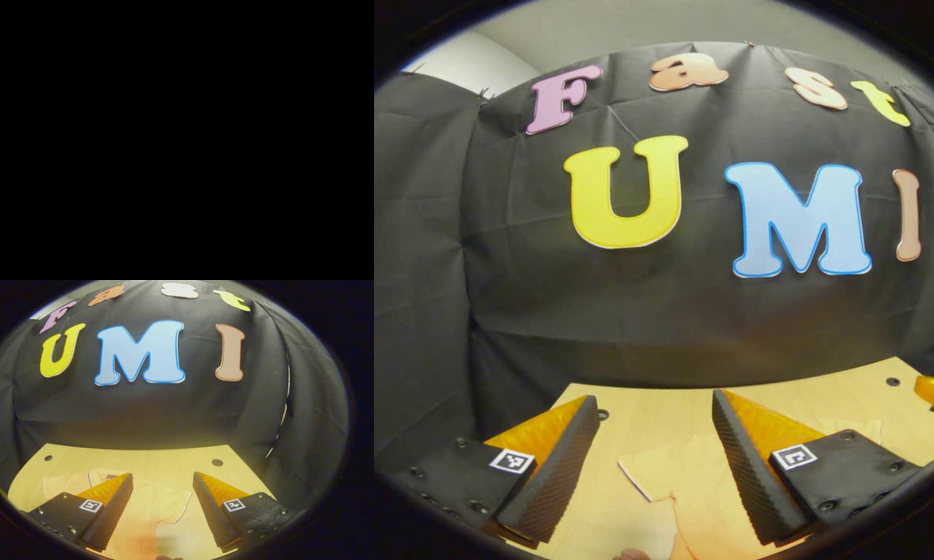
From this vantage point, how far off is pixel (145, 443)?
=> around 56.6 cm
How far from the desk at (147, 459) is the shirt at (147, 505)?
=> around 26.4 cm
Looking at this photo, is the desk at (147, 459) farther from the camera than the shirt at (147, 505)? Yes or no?
=> yes
How distant is pixel (145, 443) from pixel (249, 435)?
=> around 54.7 cm
For pixel (245, 500) and pixel (79, 400), whose distance to the camera is larger?
=> pixel (79, 400)
Can you tell how far pixel (228, 405) is from the camera?
=> around 57.7 cm
Find out if pixel (249, 435) is farther than 100 cm from the camera
Yes or no?
=> no
